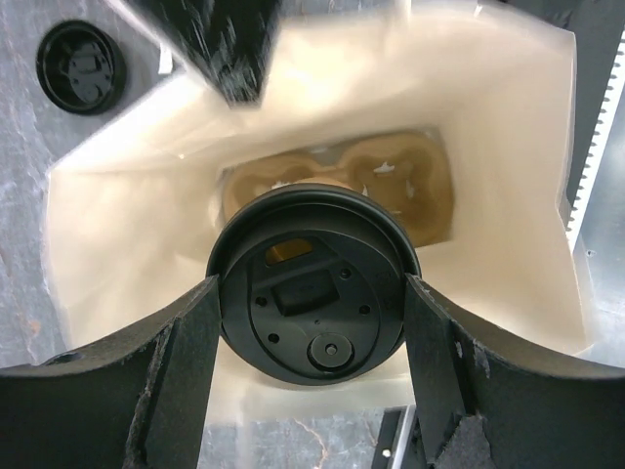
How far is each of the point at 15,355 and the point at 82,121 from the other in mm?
304

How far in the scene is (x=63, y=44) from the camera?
0.388 m

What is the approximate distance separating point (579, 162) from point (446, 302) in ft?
1.201

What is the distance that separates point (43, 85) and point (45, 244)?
0.180 meters

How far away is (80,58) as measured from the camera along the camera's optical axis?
1.296ft

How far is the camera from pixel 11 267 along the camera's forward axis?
0.455m

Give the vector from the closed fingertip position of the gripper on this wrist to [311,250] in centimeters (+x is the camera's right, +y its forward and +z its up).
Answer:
(-0.1, -0.8, 1.3)

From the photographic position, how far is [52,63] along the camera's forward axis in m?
0.390

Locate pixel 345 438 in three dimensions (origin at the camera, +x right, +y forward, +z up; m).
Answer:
(0.032, 0.456, -0.242)

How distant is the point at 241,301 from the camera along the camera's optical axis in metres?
0.146

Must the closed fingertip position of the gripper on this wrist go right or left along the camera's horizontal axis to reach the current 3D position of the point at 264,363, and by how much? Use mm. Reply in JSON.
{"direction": "left", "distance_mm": 20}

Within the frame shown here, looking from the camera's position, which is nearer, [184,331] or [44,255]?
[184,331]

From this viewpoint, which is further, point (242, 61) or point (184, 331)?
point (242, 61)

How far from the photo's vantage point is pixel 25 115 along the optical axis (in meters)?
0.425

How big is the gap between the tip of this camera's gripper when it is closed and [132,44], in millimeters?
390

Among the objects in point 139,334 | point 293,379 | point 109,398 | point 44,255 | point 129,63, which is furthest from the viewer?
point 44,255

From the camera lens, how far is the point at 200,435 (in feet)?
0.385

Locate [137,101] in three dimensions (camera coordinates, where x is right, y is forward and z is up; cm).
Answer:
(-19.6, 41.2, 14.6)

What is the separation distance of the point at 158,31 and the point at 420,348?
5.11 inches

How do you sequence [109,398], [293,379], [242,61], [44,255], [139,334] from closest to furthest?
[109,398]
[139,334]
[242,61]
[293,379]
[44,255]

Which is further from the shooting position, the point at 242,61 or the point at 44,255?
the point at 44,255

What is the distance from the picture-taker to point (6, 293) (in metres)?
0.461

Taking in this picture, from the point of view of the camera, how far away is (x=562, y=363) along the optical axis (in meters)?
0.069

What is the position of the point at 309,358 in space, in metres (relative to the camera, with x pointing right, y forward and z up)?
(-0.004, 0.156, -0.050)

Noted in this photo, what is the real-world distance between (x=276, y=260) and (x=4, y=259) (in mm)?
476

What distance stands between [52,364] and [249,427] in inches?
17.62

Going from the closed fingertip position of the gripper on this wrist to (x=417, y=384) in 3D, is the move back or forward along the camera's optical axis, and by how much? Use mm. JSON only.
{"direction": "back", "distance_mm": 22}
